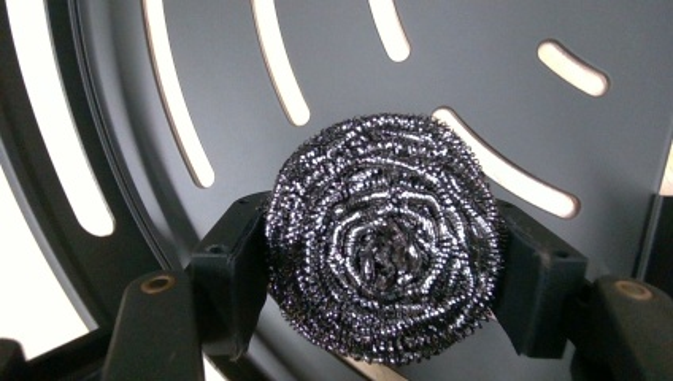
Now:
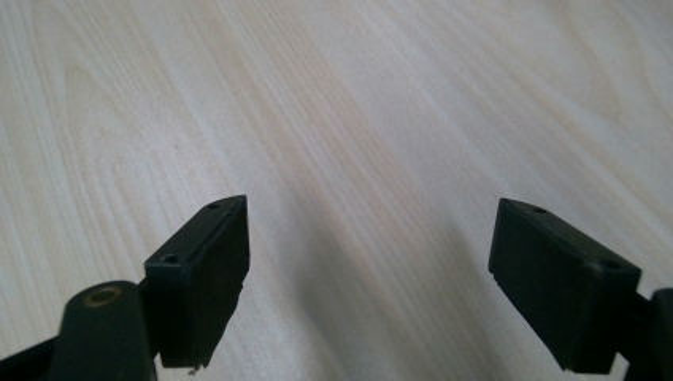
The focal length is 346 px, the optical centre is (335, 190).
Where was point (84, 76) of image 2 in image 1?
out of view
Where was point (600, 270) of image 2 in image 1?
on the gripper
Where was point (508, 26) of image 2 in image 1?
out of view
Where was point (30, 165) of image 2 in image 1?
out of view
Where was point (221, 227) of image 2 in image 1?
on the gripper
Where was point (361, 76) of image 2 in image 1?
out of view
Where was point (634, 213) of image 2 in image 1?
out of view
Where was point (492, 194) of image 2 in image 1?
out of view
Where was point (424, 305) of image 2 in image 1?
out of view
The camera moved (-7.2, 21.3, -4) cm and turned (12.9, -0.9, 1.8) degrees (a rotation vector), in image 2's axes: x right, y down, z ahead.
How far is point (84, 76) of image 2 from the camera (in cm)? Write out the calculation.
In image 1: out of view, so can't triangulate
Depth by eye: about 14.9 cm
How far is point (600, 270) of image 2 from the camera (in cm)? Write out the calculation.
In image 1: it moves with the camera, so can't triangulate
Depth by eye: about 6.1 cm
